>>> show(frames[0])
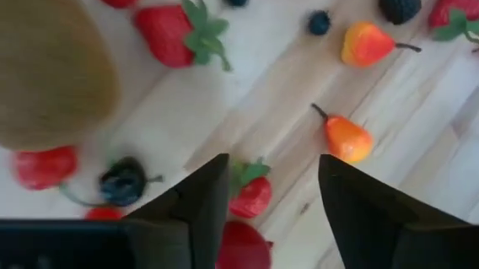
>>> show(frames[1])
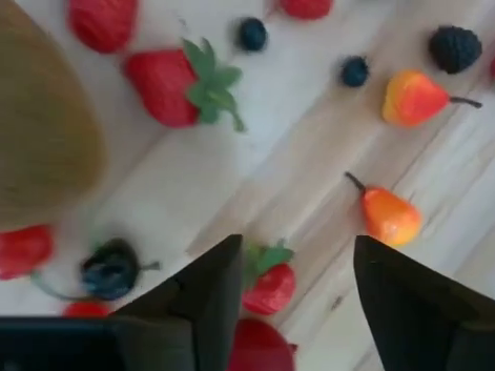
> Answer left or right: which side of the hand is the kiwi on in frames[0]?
left
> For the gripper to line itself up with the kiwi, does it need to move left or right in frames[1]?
left
